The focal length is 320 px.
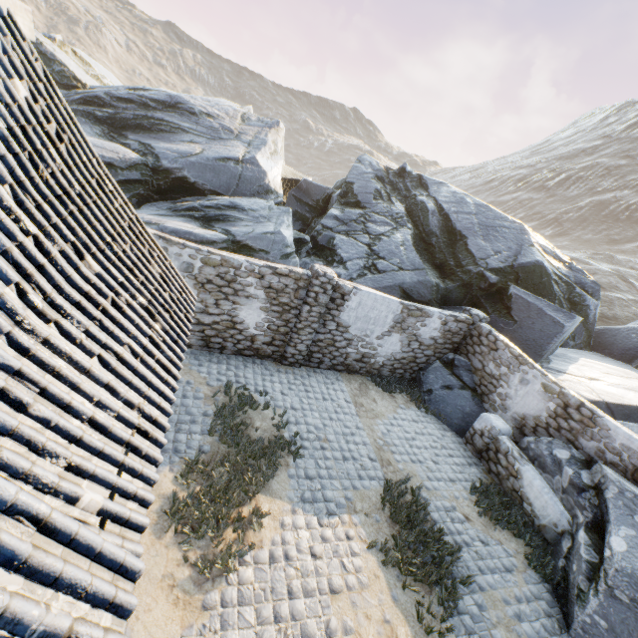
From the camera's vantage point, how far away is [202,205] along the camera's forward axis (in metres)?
13.3

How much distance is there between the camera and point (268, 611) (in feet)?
15.1

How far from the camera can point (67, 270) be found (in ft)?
9.49

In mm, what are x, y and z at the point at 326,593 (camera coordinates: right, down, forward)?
(118, 4345, 5047)

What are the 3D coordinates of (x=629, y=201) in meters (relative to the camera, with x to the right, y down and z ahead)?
(59.78, -22.55, 61.41)

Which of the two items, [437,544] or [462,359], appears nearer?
[437,544]

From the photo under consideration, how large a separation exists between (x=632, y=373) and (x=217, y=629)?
15.8 metres

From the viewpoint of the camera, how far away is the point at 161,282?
4473mm

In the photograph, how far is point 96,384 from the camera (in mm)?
2654

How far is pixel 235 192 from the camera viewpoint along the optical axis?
15633mm

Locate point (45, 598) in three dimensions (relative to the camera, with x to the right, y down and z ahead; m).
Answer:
(-1.31, 1.33, 1.52)

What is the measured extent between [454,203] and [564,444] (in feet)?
38.6

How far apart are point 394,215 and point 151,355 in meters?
14.2

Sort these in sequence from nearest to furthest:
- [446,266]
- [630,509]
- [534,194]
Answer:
1. [630,509]
2. [446,266]
3. [534,194]

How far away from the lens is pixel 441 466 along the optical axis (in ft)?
28.1

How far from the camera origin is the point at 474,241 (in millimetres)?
14250

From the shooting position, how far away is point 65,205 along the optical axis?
3.26 m

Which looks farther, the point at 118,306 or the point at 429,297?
the point at 429,297

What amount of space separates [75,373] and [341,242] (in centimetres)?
1238

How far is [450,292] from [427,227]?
3.81m

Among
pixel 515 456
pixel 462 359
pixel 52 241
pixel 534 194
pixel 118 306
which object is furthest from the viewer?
pixel 534 194

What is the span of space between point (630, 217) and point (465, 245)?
7056cm

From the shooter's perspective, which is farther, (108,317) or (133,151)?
(133,151)
